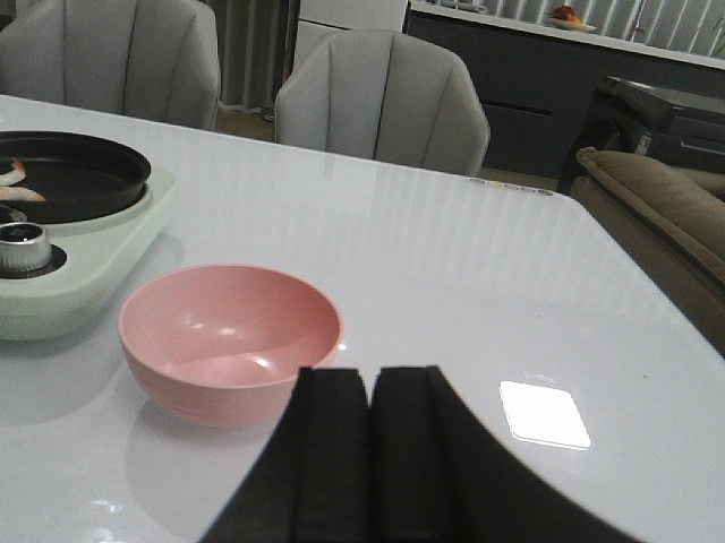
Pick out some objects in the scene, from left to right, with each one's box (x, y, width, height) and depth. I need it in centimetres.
- gray chair: [0, 0, 221, 129], 128.1 cm
- black frying pan: [0, 131, 151, 93], 51.3 cm
- white portable stove: [0, 167, 177, 174], 38.5 cm
- pink bowl: [118, 265, 224, 163], 37.7 cm
- gray chair: [275, 31, 214, 144], 131.5 cm
- black appliance: [558, 77, 167, 116], 167.9 cm
- brown cushion: [577, 147, 148, 136], 132.4 cm

